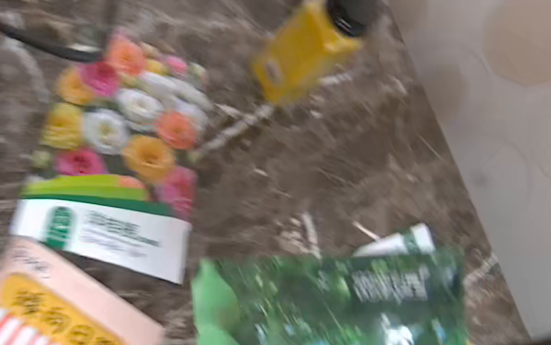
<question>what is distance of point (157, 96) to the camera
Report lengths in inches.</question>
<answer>The depth is 14.6 inches.</answer>
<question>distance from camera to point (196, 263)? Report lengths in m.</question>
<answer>0.341 metres from the camera.</answer>
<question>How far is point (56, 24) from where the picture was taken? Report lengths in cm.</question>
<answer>34.3 centimetres.</answer>
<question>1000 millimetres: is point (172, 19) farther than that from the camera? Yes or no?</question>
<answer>no</answer>
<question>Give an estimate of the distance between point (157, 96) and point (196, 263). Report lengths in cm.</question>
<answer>I get 12.7 centimetres.</answer>
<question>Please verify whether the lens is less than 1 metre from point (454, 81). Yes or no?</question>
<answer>yes</answer>
